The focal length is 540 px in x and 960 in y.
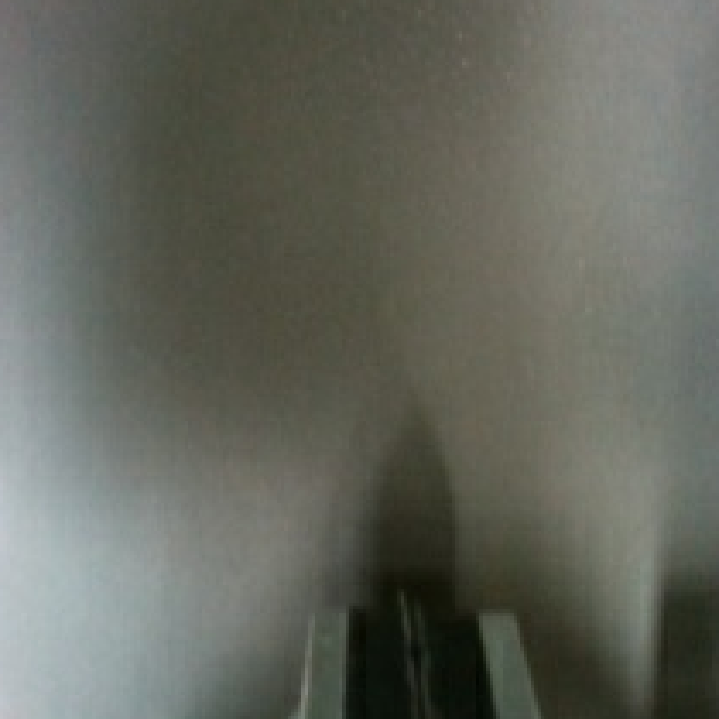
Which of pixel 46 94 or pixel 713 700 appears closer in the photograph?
pixel 46 94

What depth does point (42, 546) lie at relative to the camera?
0.083 meters

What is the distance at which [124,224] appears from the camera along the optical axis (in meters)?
0.076

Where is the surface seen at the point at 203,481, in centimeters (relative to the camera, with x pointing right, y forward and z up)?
(-2.4, 8.3, -1.0)

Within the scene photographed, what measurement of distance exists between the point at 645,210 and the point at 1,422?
0.312 feet

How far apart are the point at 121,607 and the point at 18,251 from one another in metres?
0.033

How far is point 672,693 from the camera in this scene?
3.66 inches

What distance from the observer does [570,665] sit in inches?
3.58

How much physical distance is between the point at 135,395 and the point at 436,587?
4.8 cm

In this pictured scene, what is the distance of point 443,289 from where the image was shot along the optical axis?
7.9 cm

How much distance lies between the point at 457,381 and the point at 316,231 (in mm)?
25

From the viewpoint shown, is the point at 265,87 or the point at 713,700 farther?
the point at 713,700

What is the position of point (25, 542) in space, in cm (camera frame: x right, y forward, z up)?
(-5.0, 8.3, -1.6)

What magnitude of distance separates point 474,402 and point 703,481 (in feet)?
0.127

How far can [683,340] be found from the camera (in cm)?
8.2

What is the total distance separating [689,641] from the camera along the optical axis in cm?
9.1

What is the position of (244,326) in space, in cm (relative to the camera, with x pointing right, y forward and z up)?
(-1.7, 7.9, 0.3)

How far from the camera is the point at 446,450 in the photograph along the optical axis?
8.4cm

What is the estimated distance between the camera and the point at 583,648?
91 mm
